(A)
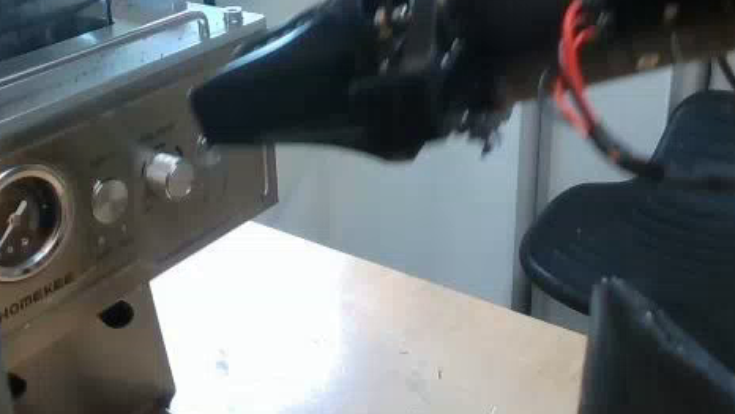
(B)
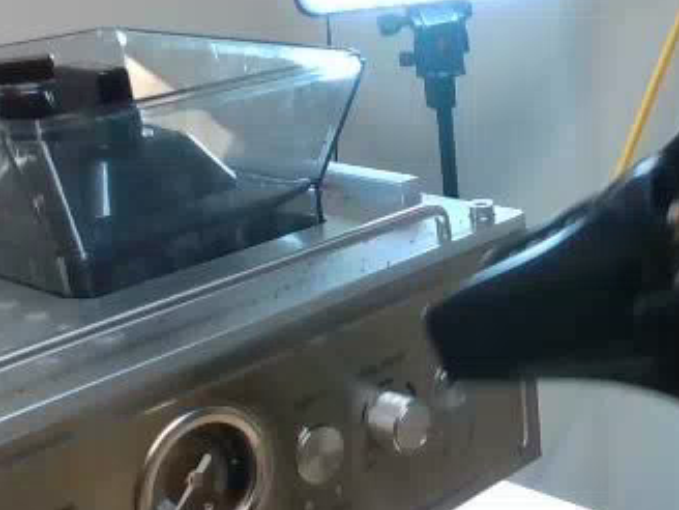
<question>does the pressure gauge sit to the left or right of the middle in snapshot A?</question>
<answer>left</answer>
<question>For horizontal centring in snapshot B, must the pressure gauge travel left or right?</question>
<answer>right</answer>
